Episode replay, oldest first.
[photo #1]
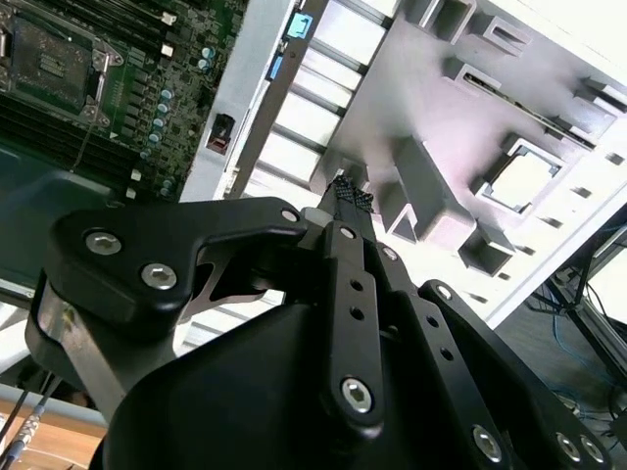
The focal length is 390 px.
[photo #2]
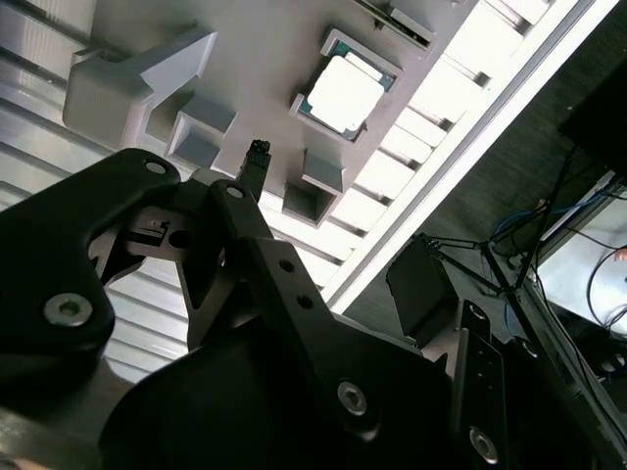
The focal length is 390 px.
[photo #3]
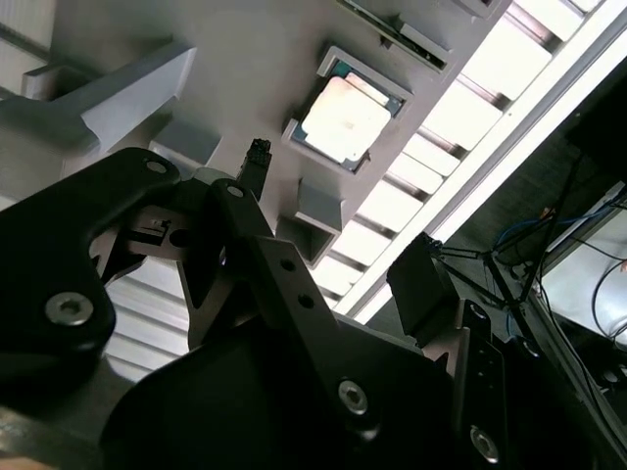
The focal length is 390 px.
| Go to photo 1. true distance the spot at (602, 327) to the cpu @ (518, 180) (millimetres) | 1081 |
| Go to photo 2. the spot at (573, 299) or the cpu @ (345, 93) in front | cpu @ (345, 93) |
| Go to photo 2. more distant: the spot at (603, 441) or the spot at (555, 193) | spot at (555, 193) |
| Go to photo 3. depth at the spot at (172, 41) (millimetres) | 222 |
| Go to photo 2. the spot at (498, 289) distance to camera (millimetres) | 1071 |
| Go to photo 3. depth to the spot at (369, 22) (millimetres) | 191 |
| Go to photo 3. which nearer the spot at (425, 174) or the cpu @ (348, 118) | cpu @ (348, 118) |
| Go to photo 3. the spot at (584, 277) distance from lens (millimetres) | 1233 |
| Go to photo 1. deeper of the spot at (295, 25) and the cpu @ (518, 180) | cpu @ (518, 180) |
